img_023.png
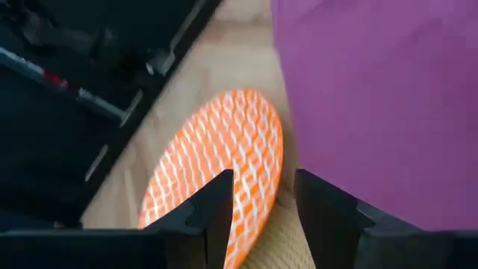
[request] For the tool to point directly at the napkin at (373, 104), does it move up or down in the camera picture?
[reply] That's a move up.
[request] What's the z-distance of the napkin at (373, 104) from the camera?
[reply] About 16.6 centimetres from the camera.
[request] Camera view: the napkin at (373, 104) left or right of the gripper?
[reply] I'd say right.
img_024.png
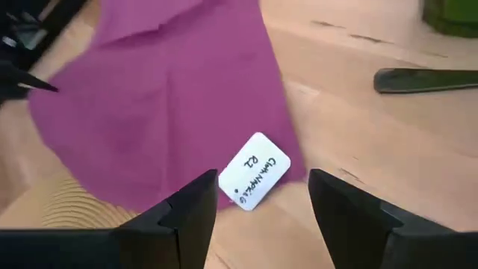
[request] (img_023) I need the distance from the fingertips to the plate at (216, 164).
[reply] approx 15.7 centimetres
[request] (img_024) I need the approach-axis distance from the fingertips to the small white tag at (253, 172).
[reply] Approximately 4.9 centimetres.
